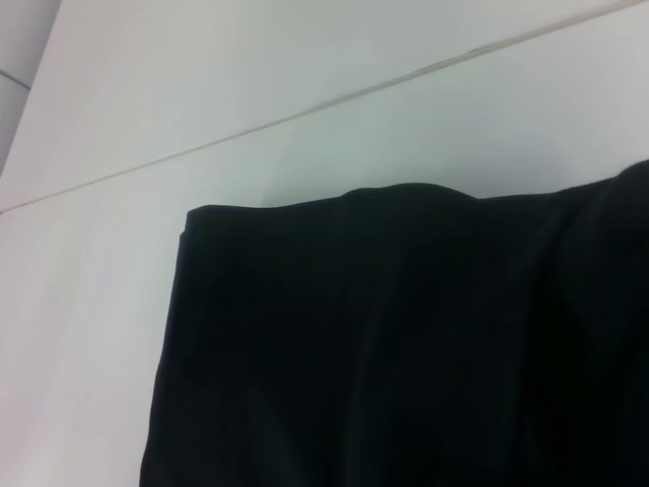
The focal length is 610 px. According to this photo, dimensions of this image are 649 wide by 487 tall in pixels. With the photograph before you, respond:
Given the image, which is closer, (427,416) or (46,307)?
(427,416)

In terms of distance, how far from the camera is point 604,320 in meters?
0.195

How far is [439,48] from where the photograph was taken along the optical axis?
1.126 feet

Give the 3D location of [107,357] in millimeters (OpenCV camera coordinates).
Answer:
(-159, 80, 439)

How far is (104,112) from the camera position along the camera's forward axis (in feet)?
1.967

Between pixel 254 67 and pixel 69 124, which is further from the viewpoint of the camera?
pixel 69 124

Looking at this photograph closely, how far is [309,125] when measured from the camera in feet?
1.284

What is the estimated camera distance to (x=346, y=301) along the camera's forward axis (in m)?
0.257

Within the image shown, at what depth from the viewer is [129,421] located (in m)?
0.397

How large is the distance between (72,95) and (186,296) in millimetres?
441

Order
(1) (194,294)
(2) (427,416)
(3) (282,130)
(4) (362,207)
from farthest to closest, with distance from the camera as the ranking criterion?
(3) (282,130) > (1) (194,294) > (4) (362,207) > (2) (427,416)

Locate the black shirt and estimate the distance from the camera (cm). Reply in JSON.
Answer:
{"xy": [406, 355], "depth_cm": 22.1}

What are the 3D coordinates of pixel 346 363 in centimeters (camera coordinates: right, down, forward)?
(0.6, 4.7, 24.3)

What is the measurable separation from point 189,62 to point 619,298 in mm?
430

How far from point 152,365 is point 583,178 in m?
0.286

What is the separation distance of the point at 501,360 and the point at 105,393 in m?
0.313

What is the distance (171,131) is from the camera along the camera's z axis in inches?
19.73

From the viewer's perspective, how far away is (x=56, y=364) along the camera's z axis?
481mm
